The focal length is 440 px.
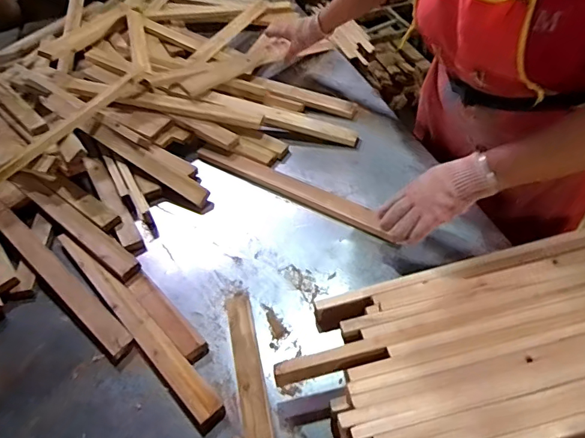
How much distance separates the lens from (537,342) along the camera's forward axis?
0.551 meters

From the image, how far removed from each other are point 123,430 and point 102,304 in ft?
0.709

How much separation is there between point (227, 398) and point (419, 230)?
0.387 m

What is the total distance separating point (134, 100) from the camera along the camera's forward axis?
1053 mm

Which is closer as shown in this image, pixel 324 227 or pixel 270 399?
pixel 270 399

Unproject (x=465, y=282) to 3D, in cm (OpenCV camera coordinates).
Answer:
(25.1, 9.3, 63.3)

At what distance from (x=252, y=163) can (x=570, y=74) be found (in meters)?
0.605

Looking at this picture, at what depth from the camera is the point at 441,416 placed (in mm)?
500

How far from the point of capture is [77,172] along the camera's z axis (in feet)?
3.023

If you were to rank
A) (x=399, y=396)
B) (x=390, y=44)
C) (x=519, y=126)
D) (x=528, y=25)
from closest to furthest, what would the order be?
(x=399, y=396) < (x=528, y=25) < (x=519, y=126) < (x=390, y=44)

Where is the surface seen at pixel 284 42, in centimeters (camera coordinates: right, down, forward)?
(-2.4, -49.4, 124.0)

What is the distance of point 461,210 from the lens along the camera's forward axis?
2.257 ft

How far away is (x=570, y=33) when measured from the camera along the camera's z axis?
560mm

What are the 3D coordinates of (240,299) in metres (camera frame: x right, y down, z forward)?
(-0.086, 0.133, 0.710)

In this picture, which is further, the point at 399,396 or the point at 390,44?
the point at 390,44

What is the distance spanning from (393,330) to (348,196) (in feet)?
1.184

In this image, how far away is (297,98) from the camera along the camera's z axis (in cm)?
113.4

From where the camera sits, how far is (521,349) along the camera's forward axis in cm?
54.6

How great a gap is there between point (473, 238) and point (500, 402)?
335 millimetres

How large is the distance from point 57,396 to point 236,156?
1.905ft

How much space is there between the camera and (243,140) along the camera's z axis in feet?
3.296

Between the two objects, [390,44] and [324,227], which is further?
[390,44]

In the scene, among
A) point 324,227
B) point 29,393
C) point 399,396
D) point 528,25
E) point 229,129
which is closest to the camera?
point 399,396
